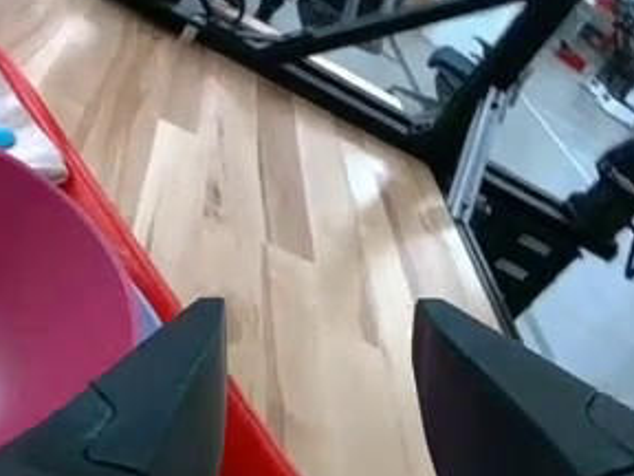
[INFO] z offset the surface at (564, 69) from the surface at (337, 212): 439.3 centimetres
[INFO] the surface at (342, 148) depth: 72.4 centimetres
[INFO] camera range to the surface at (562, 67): 499.8 centimetres
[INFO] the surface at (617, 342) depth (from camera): 332.8 centimetres
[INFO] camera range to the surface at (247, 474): 31.5 centimetres
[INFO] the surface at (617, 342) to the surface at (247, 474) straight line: 333.2 centimetres
